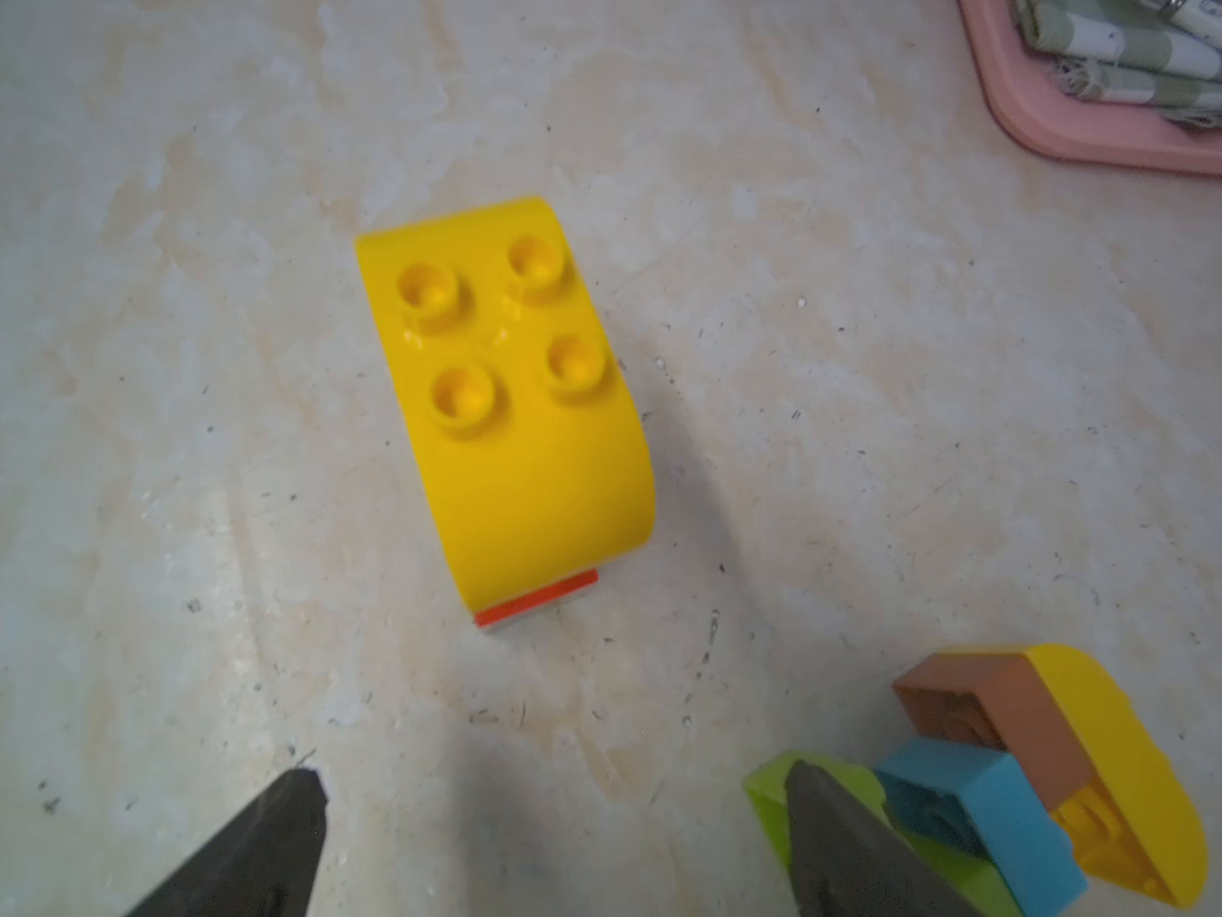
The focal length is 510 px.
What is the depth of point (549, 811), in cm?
14.2
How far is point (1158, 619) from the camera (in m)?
0.172
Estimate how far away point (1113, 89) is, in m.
0.230
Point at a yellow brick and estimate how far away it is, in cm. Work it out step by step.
Position in the image: (507, 396)
Edge pixels: (407, 429), (618, 364)
Span in pixels = √((618 - 407)² + (429 - 364)²) = 221 px
Real span ≈ 3.1 cm
Distance from the camera = focal length · real span / span in pixels = 510 · 3.1 / 221 = 7.2 cm
